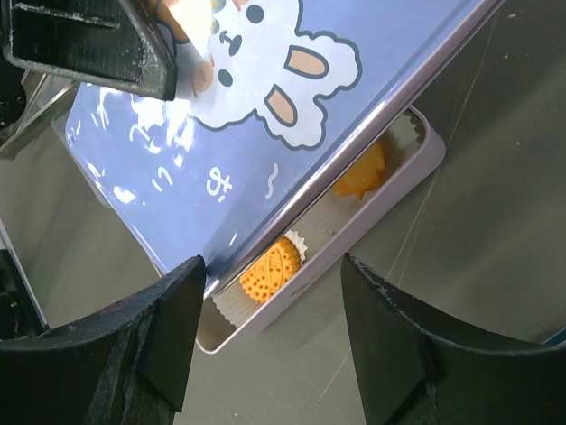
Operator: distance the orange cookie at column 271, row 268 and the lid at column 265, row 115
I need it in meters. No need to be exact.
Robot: 0.13
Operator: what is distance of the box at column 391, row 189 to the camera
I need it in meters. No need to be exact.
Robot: 0.18
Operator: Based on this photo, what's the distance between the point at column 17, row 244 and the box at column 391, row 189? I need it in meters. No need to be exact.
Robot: 0.53
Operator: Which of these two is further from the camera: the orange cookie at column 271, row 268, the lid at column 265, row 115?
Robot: orange cookie
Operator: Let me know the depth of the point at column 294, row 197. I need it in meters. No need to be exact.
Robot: 0.13
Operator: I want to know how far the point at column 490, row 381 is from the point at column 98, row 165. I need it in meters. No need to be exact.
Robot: 0.18
